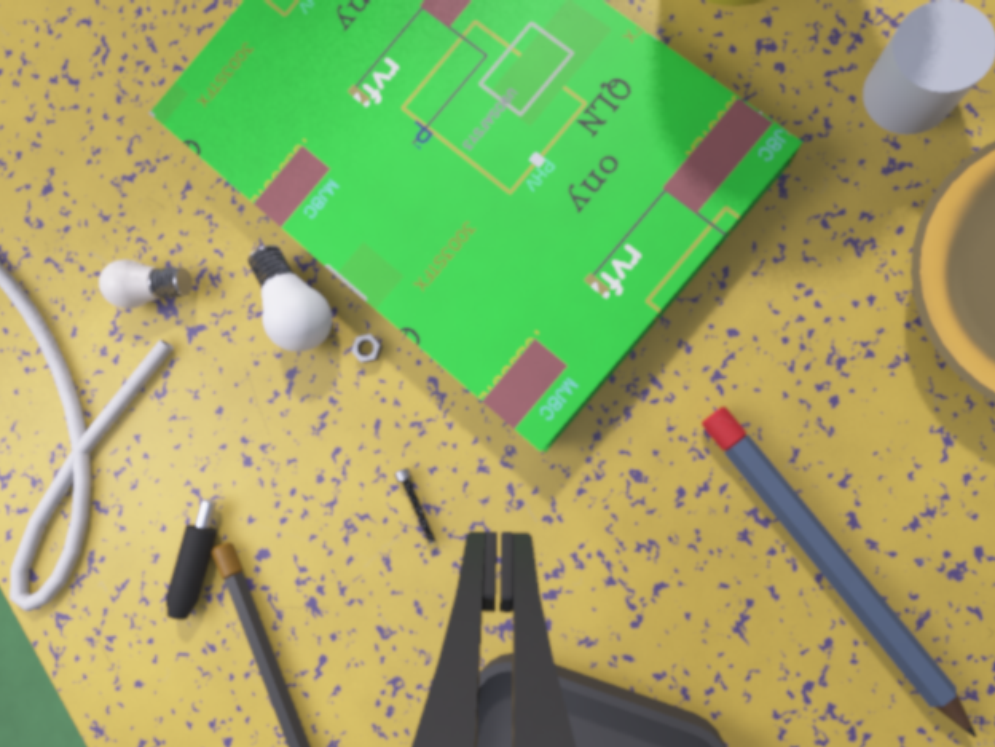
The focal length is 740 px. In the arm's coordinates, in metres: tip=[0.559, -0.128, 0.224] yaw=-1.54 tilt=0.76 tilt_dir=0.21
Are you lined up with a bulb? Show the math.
Bulb: pixel (289, 302)
Where the gripper would land if lowered vertically: (560, 504)
Error right in the picture ≈ -0.098 m
Error up in the picture ≈ 0.071 m
Picture right, in the arm's axes = (cos(yaw), sin(yaw)) = (cos(-1.54), sin(-1.54)) = (0.031, -1.000)
Picture up, in the arm's axes = (-sin(yaw), cos(yaw)) = (1.000, 0.031)
Move = error right × picture right + error up × picture up = -0.098 × (0.031, -1.000) + 0.071 × (1.000, 0.031) = (0.068, 0.100) m
Target = tip + move = (0.559, -0.128) + (0.068, 0.100) = (0.627, -0.028) m
Distance to move = √(0.068² + 0.100²) = 0.121 m
Lined up (within 0.02 m)? 0.121 ≥ 0.02, so no
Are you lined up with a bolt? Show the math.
Bolt: pixel (415, 501)
Where the gripper would land if lowered vertically: (560, 504)
Error right in the picture ≈ -0.054 m
Error up in the picture ≈ 0.000 m
Picture right, in the arm's axes = (cos(yaw), sin(yaw)) = (cos(-1.54), sin(-1.54)) = (0.031, -1.000)
Picture up, in the arm's axes = (-sin(yaw), cos(yaw)) = (1.000, 0.031)
Move = error right × picture right + error up × picture up = -0.054 × (0.031, -1.000) + 0.000 × (1.000, 0.031) = (-0.002, 0.054) m
Target = tip + move = (0.559, -0.128) + (-0.002, 0.054) = (0.557, -0.074) m
Distance to move = √((-0.002)² + 0.054²) = 0.054 m
Lined up (within 0.02 m)? 0.054 ≥ 0.02, so no
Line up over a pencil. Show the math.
Pencil: pixel (837, 567)
Where the gripper would land if lowered vertically: (560, 504)
Error right in the picture ≈ 0.094 m
Error up in the picture ≈ -0.017 m
Picture right, in the arm's axes = (cos(yaw), sin(yaw)) = (cos(-1.54), sin(-1.54)) = (0.031, -1.000)
Picture up, in the arm's axes = (-sin(yaw), cos(yaw)) = (1.000, 0.031)
Move = error right × picture right + error up × picture up = 0.094 × (0.031, -1.000) + (-0.017) × (1.000, 0.031) = (-0.014, -0.095) m
Target = tip + move = (0.559, -0.128) + (-0.014, -0.095) = (0.545, -0.223) m
Distance to move = √((-0.014)² + (-0.095)²) = 0.096 m
Lined up before the move (within 0.02 m)? 0.096 ≥ 0.02, so no
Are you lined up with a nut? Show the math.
Nut: pixel (359, 348)
Where the gripper would land if lowered vertically: (560, 504)
Error right in the picture ≈ -0.079 m
Error up in the picture ≈ 0.057 m
Picture right, in the arm's axes = (cos(yaw), sin(yaw)) = (cos(-1.54), sin(-1.54)) = (0.031, -1.000)
Picture up, in the arm's axes = (-sin(yaw), cos(yaw)) = (1.000, 0.031)
Move = error right × picture right + error up × picture up = -0.079 × (0.031, -1.000) + 0.057 × (1.000, 0.031) = (0.055, 0.081) m
Target = tip + move = (0.559, -0.128) + (0.055, 0.081) = (0.614, -0.047) m
Distance to move = √(0.055² + 0.081²) = 0.098 m
Lined up (within 0.02 m)? 0.098 ≥ 0.02, so no
